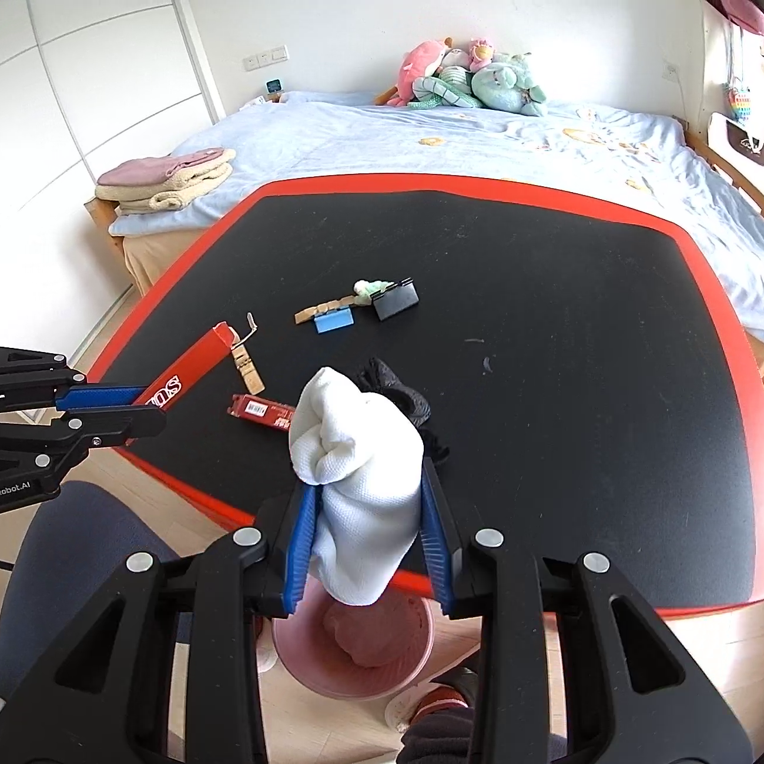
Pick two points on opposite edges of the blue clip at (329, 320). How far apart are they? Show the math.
True span ≈ 3.2 cm
Edges: (315, 325), (351, 314)
Apparent span = √((351 - 315)² + (325 - 314)²) = 38 px
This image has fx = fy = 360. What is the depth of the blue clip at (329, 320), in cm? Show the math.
Depth = focal length × true span / apparent span = 360 × 3.2 / 38 = 30.3 cm
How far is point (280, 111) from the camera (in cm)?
106.1
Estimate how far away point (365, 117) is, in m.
1.02
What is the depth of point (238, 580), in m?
0.06
